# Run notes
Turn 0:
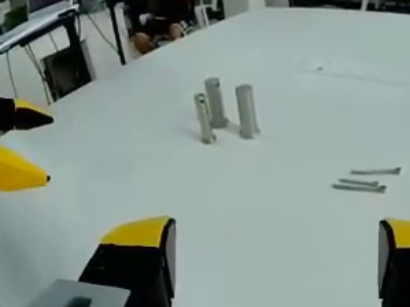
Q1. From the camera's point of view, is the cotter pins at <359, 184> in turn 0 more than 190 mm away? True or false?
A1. True

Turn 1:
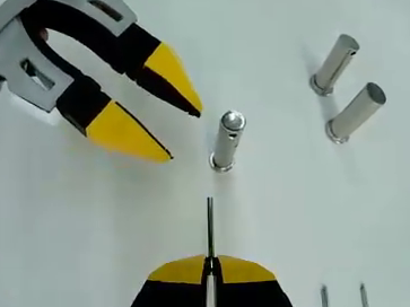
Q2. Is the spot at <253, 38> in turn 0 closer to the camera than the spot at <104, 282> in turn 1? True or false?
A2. False

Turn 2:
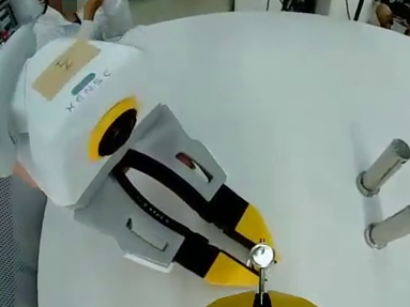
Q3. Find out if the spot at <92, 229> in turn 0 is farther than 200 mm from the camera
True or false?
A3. True

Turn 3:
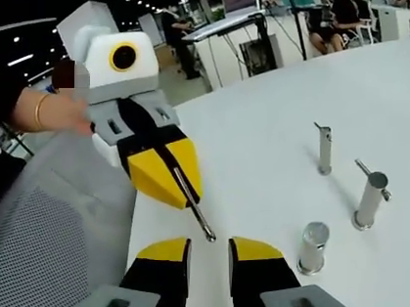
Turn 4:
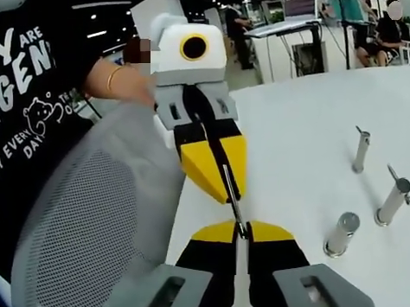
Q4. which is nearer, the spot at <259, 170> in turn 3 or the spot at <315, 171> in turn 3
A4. The spot at <315, 171> in turn 3

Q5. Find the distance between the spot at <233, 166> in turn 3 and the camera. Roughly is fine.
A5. Approximately 302 mm

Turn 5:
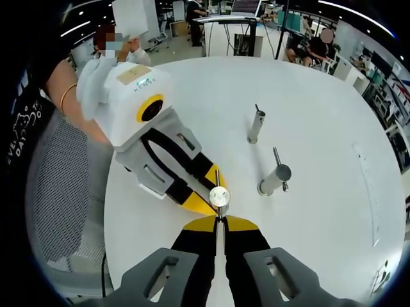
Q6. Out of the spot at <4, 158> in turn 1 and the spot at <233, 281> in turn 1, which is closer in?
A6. The spot at <233, 281> in turn 1

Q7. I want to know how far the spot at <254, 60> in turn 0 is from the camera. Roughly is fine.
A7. Approximately 575 mm

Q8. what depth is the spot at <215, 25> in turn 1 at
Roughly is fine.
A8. Approximately 241 mm

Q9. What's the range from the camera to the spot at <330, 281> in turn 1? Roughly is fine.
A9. Approximately 148 mm

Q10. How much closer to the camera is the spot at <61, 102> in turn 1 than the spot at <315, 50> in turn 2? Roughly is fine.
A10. 202 mm

